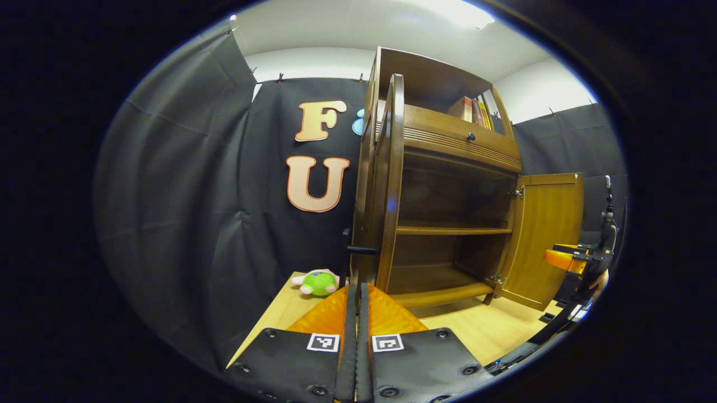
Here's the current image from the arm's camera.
Query: I'd like to know the distance between the green plush toy at (316, 282) and the point at (312, 243). Tell me briefly.
Result: 36.2 cm
Query: I need to know which of the point at (404, 198) and the green plush toy at (316, 282) is farther from the camera. Tell me briefly.
Result: The point at (404, 198) is farther.
Query: Looking at this photo, would you say the point at (341, 153) is nearer to the camera than the point at (410, 155)? Yes or no?
Result: no
Query: what is distance of the point at (312, 243) to the camera
Tell me briefly.
Result: Roughly 96.1 cm.
